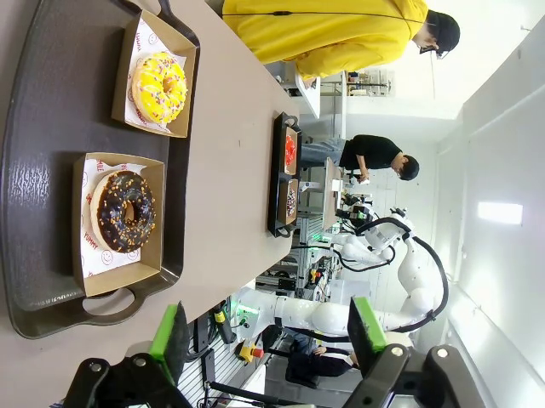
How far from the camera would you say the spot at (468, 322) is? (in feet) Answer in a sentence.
The distance between the lens and the spot at (468, 322) is 9.2 ft.
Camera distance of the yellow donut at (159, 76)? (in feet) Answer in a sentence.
Relative to the camera, the yellow donut at (159, 76) sits at a depth of 1.1 ft.
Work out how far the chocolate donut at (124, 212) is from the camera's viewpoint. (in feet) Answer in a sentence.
The distance from the camera to the chocolate donut at (124, 212) is 1.0 ft.
